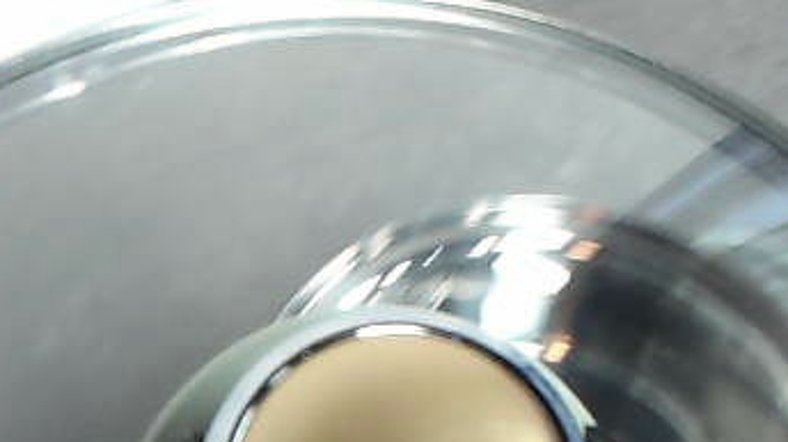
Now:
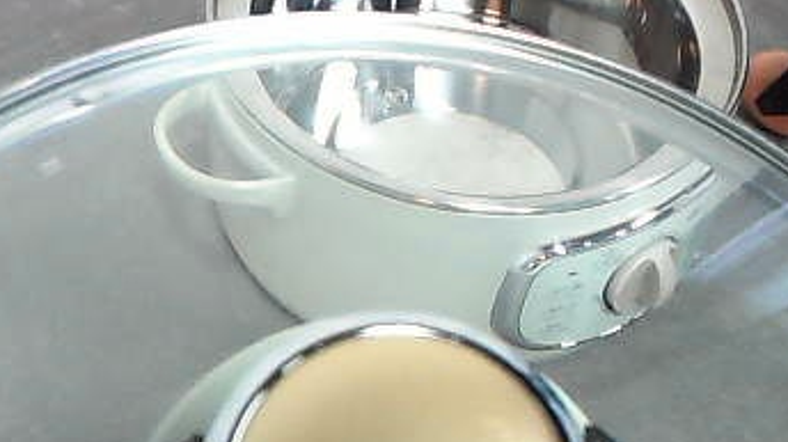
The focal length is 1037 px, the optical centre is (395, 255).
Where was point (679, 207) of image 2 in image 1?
out of view
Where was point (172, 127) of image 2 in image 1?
out of view
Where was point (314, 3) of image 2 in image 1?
hidden
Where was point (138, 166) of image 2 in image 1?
out of view
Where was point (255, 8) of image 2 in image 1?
out of view
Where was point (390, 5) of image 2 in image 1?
hidden
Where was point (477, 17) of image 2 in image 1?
hidden
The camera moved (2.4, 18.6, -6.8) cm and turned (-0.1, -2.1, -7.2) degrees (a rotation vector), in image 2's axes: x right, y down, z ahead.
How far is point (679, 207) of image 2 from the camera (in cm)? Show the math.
Match in image 1: out of view, so can't triangulate
Depth ≈ 42.1 cm
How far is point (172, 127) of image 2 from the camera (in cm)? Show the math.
Match in image 1: out of view, so can't triangulate
Depth ≈ 43.5 cm
